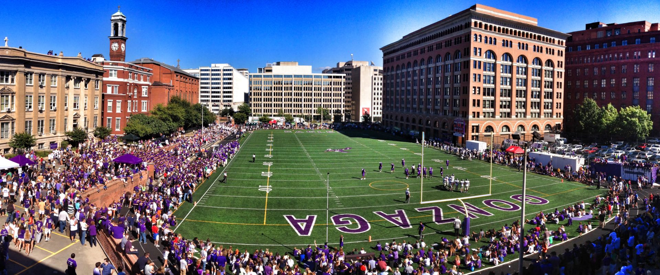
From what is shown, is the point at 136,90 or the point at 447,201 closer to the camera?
the point at 447,201

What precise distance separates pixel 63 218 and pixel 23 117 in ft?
109

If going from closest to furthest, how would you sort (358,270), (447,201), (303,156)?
(358,270)
(447,201)
(303,156)

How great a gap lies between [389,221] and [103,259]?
1989 cm

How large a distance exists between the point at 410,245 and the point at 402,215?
9.54 meters

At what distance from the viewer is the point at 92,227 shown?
2306 cm

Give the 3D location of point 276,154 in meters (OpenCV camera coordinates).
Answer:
(-8.62, 2.67, 67.75)

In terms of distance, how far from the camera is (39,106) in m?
51.8

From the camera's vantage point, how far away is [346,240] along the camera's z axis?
28984 millimetres

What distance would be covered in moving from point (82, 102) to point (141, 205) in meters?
37.6

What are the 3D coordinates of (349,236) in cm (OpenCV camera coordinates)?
(134, 696, 2975)

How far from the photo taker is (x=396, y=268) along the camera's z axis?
75.8 feet

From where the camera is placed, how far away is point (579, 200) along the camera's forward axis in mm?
41031

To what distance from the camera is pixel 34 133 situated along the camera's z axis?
5103cm

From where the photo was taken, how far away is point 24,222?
22734mm

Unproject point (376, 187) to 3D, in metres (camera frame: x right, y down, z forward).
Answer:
(4.91, 5.31, 44.88)

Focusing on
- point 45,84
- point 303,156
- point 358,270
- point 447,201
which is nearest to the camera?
point 358,270

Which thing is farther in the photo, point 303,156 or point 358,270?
point 303,156

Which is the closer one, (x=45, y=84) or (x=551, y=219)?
(x=551, y=219)

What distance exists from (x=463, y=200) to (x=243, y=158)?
3428cm

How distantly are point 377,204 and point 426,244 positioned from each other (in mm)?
9902

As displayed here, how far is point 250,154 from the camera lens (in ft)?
219

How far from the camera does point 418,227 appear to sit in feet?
104
